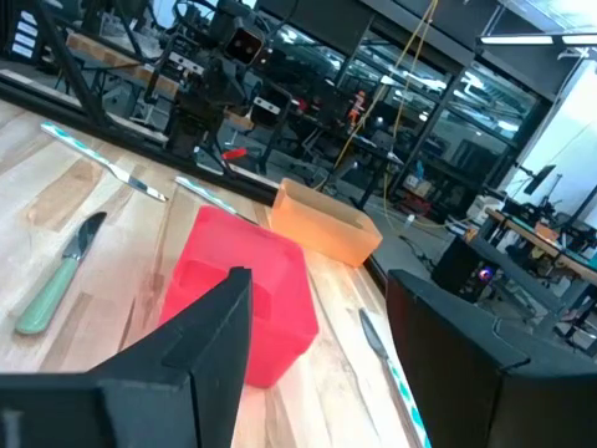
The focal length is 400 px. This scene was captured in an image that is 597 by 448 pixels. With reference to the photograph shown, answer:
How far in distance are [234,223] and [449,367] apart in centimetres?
39.9

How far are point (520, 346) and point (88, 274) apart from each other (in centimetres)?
37.1

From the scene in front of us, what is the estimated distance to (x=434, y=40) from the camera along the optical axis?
13.830 feet

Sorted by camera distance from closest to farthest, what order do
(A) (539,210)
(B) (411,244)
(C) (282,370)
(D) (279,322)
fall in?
(C) (282,370) → (D) (279,322) → (A) (539,210) → (B) (411,244)

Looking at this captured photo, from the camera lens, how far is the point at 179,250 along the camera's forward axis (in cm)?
47.4

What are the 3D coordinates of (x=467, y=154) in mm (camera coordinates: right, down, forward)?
(1973, -809, 4756)

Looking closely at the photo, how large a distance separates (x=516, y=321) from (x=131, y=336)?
12.279ft

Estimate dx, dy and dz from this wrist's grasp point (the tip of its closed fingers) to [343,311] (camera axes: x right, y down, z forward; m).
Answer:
(0.051, 0.097, 0.422)

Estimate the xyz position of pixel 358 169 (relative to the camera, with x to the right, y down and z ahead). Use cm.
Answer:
(67.2, -60.5, 453.8)

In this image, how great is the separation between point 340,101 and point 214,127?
3423 millimetres

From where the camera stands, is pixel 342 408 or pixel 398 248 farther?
pixel 398 248

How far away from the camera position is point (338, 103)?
154.60 inches

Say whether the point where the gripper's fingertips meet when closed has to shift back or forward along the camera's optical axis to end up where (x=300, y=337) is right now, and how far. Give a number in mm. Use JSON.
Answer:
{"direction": "forward", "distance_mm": 204}

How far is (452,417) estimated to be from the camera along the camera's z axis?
0.077 m

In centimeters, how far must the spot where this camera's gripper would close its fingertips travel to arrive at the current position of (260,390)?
25.9

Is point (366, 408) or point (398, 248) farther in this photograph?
point (398, 248)

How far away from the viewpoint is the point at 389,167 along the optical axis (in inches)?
184.75

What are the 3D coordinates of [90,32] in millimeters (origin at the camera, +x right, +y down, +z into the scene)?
(-866, -793, 1645)

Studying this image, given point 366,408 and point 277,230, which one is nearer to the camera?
point 366,408

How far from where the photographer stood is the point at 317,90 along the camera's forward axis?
12.708 feet

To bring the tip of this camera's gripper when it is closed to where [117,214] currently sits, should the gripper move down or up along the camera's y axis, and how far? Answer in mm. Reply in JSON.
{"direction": "up", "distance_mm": 29}

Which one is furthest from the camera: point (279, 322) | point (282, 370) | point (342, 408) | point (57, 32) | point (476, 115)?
point (476, 115)

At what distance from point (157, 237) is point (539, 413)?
46.7cm

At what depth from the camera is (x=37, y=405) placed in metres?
0.034

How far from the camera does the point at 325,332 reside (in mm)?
466

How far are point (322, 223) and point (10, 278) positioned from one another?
17.32 inches

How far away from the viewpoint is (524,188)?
4.129 m
